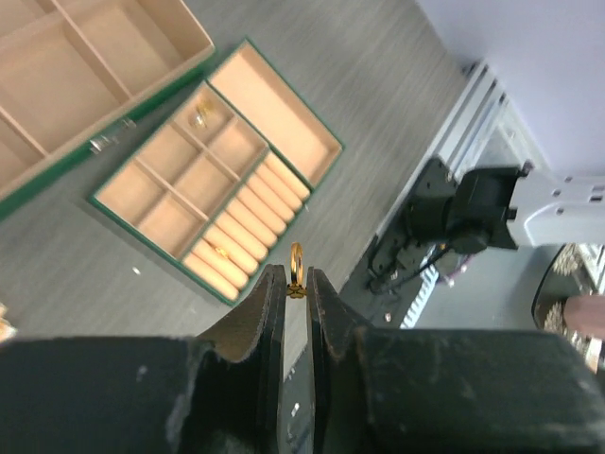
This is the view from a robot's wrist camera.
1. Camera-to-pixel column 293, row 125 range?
16.2 inches or so.
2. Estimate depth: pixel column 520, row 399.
About 1.2 inches from the camera.
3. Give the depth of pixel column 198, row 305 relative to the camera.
Its depth is about 13.8 inches.
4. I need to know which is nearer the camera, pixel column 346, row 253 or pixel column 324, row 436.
Pixel column 324, row 436 is closer.
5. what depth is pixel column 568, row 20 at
Somewhere near 19.4 inches.
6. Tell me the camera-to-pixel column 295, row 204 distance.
15.2 inches or so.
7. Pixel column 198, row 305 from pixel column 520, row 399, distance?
I get 13.6 inches.
